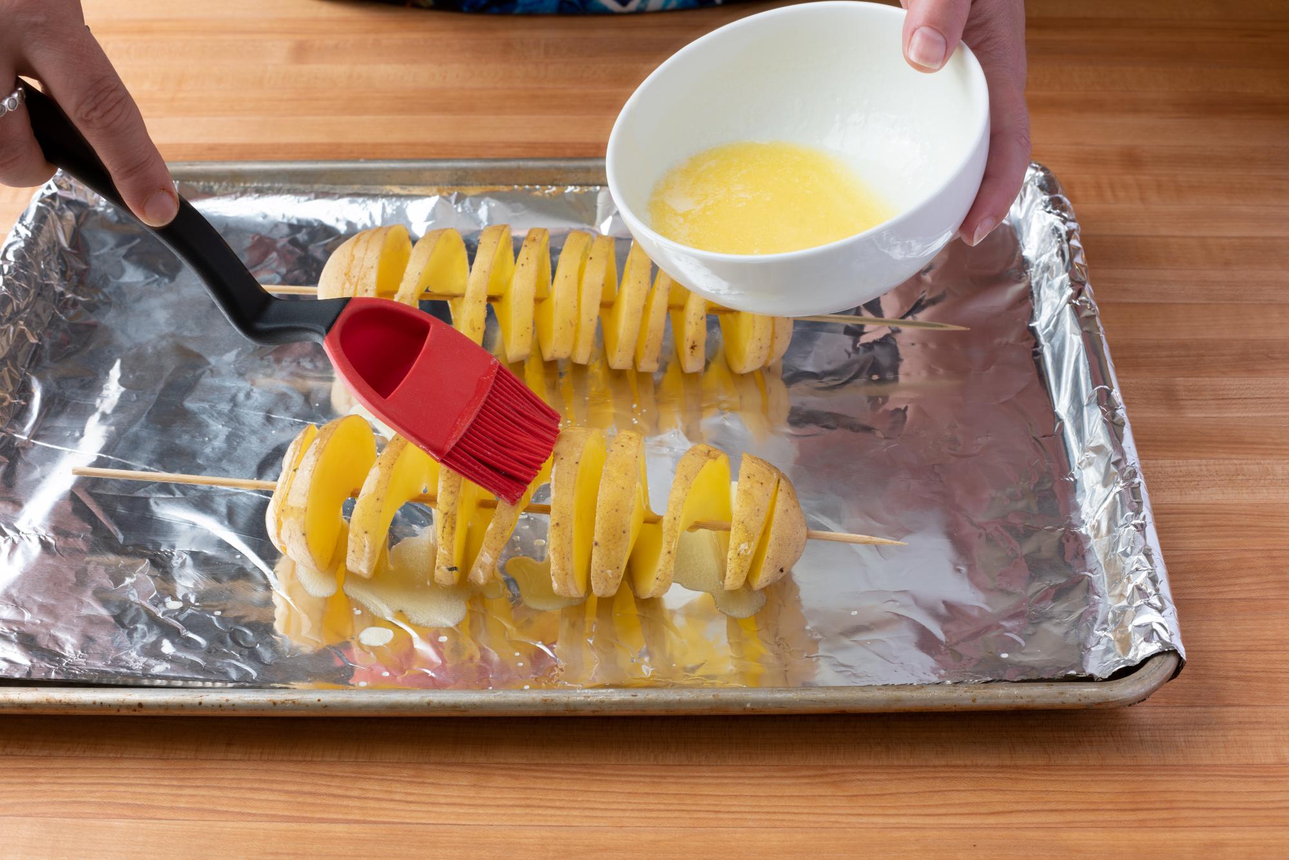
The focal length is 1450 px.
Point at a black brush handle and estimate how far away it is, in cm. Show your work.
Position in the image: (187, 240)
Edge pixels: (24, 87), (321, 340)
Apparent size = √((321 - 24)² + (340 - 87)²) = 390 px
Physical size ≈ 13.5 cm
Depth = focal length × physical size / apparent size = 1450 × 13.5 / 390 = 50.2 cm
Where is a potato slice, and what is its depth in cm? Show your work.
Position in the image: (573, 507)
Edge pixels: (566, 596), (580, 427)
Apparent size = √((580 - 566)² + (596 - 427)²) = 170 px
Physical size ≈ 5.8 cm
Depth = focal length × physical size / apparent size = 1450 × 5.8 / 170 = 49.5 cm
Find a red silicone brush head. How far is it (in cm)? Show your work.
Position in the image: (443, 393)
Edge pixels: (340, 316), (539, 465)
Apparent size = √((539 - 340)² + (465 - 316)²) = 249 px
Physical size ≈ 8.5 cm
Depth = focal length × physical size / apparent size = 1450 × 8.5 / 249 = 49.5 cm
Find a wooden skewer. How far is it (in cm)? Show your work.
Position in the image: (420, 498)
Edge pixels: (72, 472), (903, 543)
Apparent size = √((903 - 72)² + (543 - 472)²) = 834 px
Physical size ≈ 30.4 cm
Depth = focal length × physical size / apparent size = 1450 × 30.4 / 834 = 52.9 cm
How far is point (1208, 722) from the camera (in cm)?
48.1
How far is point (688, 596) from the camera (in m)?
0.52
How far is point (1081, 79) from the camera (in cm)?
70.1
